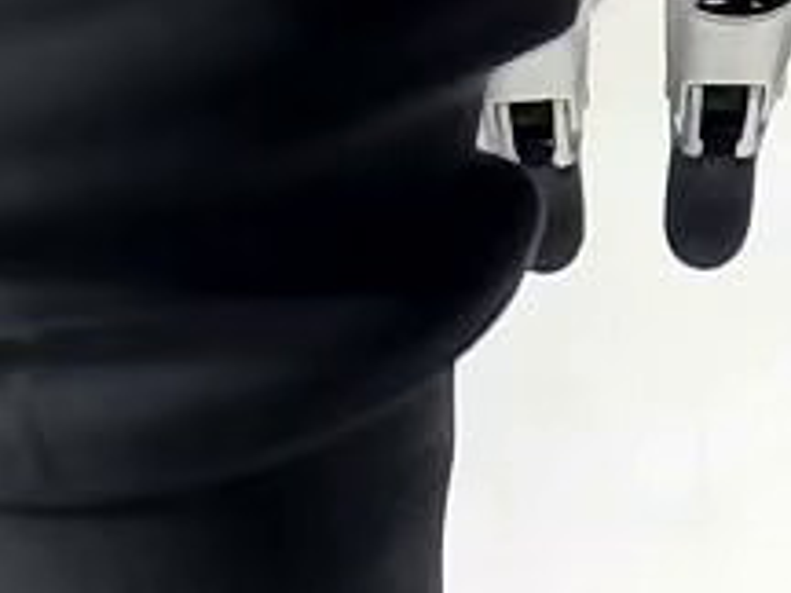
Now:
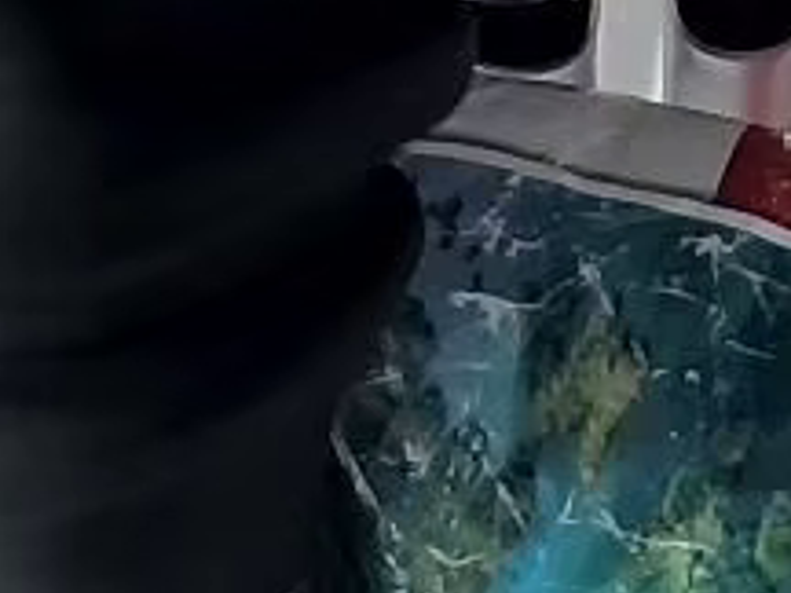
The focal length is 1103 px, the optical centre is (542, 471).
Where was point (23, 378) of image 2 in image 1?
on the gripper
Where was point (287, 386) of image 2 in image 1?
on the gripper
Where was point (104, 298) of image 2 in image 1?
on the gripper
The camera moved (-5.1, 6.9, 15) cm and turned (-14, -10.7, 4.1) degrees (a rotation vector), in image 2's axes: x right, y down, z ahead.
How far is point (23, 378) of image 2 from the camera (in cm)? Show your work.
Same point in image 1: it moves with the camera, so can't triangulate
Depth ≈ 5.0 cm
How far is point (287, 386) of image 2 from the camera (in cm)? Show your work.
Same point in image 1: it moves with the camera, so can't triangulate
Depth ≈ 5.6 cm
